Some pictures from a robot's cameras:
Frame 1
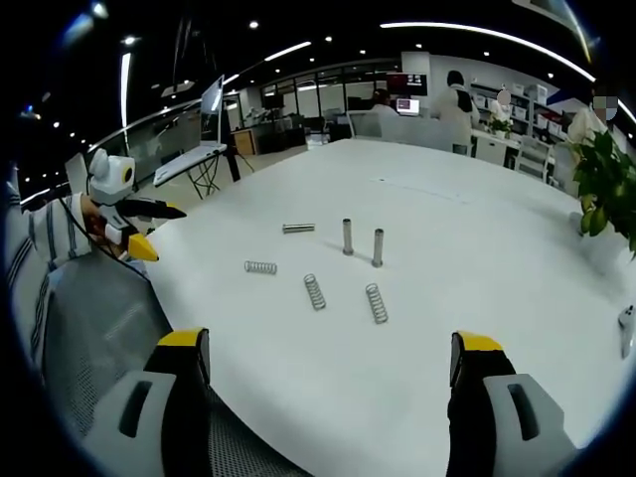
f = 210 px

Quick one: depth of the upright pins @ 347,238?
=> ~31.0 cm
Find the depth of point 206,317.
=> ~24.5 cm
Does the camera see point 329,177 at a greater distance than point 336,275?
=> yep
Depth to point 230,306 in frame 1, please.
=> ~26.0 cm
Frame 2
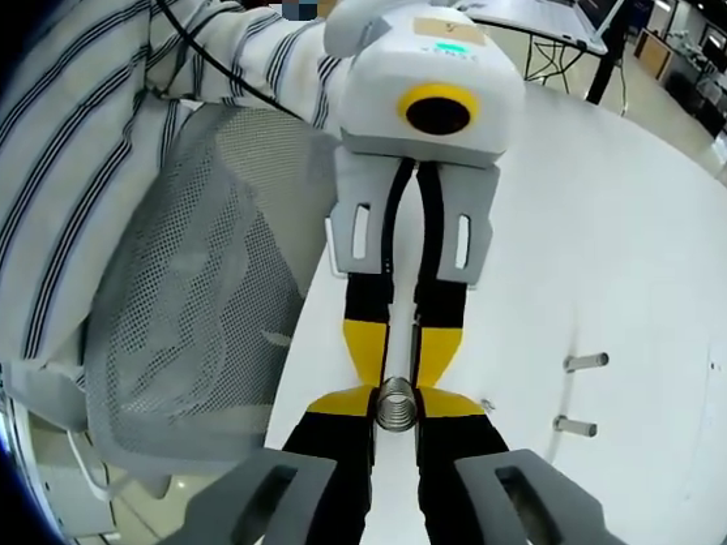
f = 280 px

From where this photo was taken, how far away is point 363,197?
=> ~13.0 cm
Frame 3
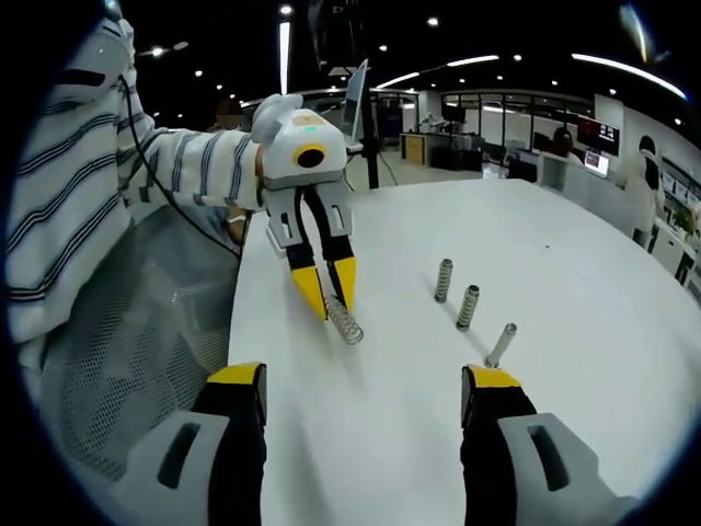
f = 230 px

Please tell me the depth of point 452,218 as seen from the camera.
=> ~49.7 cm
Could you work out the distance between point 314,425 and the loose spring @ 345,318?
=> ~10.3 cm
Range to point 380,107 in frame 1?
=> ~193.1 cm
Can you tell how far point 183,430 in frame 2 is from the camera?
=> ~17.9 cm
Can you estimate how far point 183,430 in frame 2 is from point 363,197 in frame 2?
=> ~24.8 cm
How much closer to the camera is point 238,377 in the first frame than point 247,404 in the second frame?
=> 7.4 cm
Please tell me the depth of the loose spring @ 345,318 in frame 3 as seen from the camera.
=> ~18.5 cm
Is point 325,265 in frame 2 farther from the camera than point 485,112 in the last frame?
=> nope
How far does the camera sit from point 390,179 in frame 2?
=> ~13.0 cm
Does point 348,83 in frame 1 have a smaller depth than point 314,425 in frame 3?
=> nope
